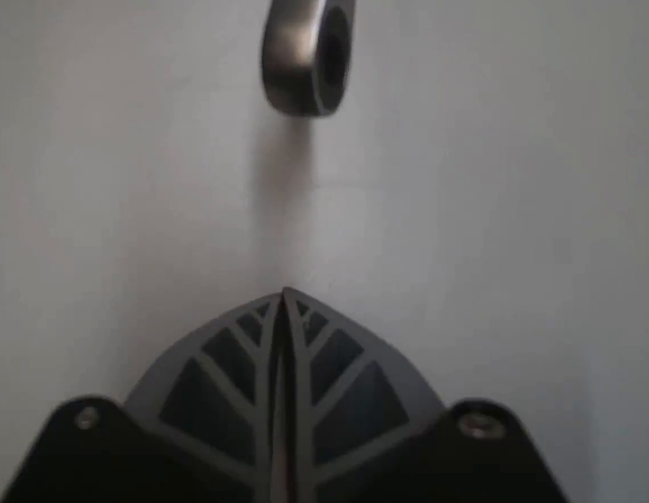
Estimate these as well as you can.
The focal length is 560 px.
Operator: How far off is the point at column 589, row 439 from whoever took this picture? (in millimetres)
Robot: 129 millimetres from the camera.
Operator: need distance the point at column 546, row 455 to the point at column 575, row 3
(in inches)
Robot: It's about 4.4 inches.
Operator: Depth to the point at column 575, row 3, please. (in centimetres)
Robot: Approximately 13.7 centimetres.
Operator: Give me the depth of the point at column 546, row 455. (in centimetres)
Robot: It's 12.8 centimetres away.
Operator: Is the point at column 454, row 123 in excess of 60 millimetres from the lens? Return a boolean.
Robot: true
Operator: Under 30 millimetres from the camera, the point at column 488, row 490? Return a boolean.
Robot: false
